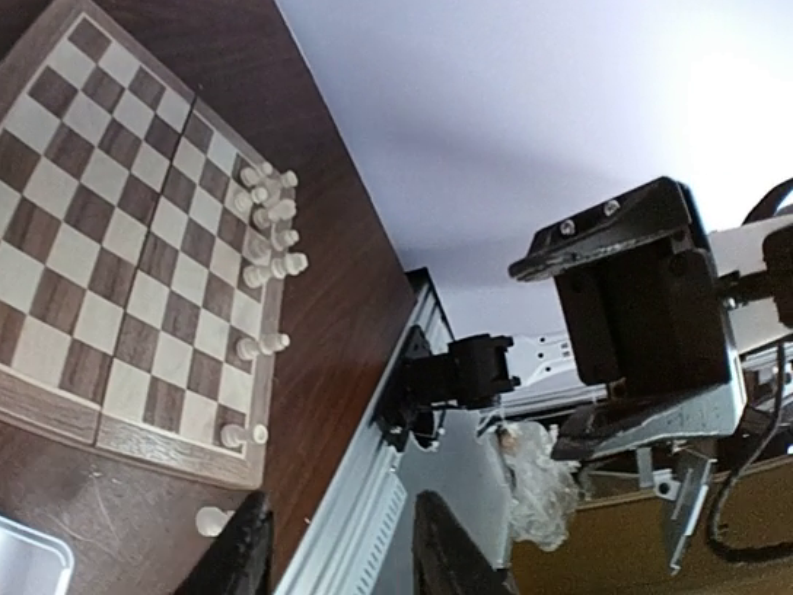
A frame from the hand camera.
in-hand camera vertical offset from the tool axis to the white plastic two-compartment tray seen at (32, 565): down by 13.7 cm
the white plastic two-compartment tray lateral offset from the jaws: left by 16.3 cm
gap fingertips the board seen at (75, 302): 22.1 cm
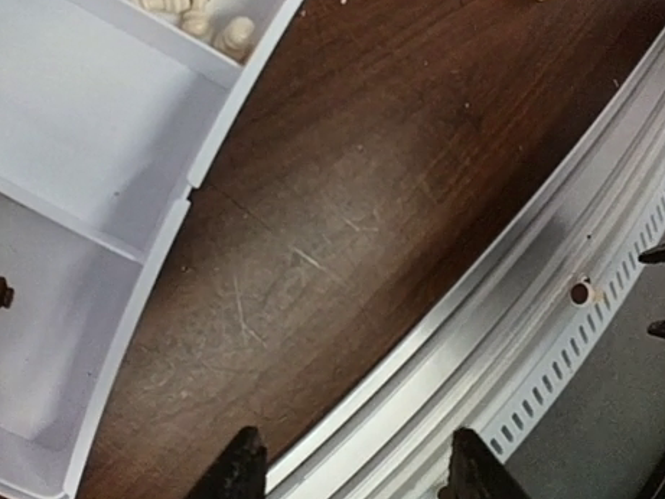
in-hand camera vertical offset from the tool axis to the white plastic two-compartment tray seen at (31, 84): up by 6.2 cm
the white plastic two-compartment tray lateral offset from the jaws: left by 13.3 cm
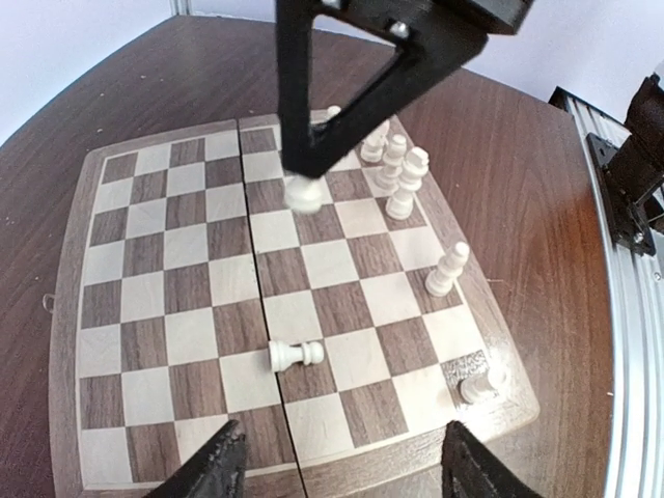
the cream-white pawn seen at (284, 355) lateral offset from the jaws: left by 3.0 cm
